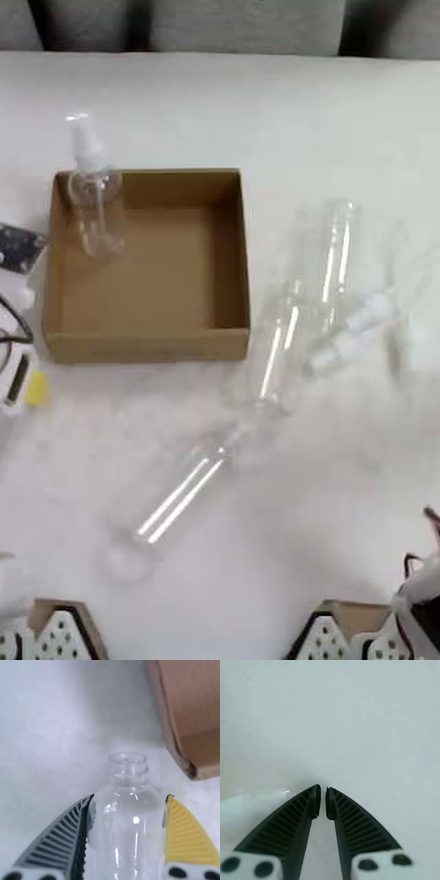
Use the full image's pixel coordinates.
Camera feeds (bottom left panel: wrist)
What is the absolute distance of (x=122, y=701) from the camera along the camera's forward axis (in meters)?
0.116

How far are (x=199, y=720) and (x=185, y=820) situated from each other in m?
0.058

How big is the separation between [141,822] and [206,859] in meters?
0.040

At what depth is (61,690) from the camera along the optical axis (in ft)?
0.390

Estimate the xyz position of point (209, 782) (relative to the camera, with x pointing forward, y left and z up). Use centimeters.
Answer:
(12.1, -5.9, -0.8)

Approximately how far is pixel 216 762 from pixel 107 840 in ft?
0.284

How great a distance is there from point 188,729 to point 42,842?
0.319ft

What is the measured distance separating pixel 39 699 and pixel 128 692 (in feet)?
0.169

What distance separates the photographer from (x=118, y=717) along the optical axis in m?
0.118

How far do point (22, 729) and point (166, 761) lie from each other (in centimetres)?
8.8

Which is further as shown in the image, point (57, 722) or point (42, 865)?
point (57, 722)

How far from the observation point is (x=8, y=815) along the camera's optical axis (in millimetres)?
144

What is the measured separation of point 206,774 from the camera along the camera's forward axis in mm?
63

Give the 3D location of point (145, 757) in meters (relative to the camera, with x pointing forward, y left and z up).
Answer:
(0.120, -0.020, 0.007)

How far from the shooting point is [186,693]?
0.107 meters

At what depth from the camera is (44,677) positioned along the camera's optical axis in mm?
118

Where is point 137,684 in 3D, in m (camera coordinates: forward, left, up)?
(0.113, -0.015, 0.046)

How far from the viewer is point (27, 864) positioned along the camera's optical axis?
0.312 feet

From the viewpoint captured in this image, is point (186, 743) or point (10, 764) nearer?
point (186, 743)

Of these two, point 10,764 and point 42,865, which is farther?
point 10,764

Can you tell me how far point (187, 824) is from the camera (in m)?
0.118
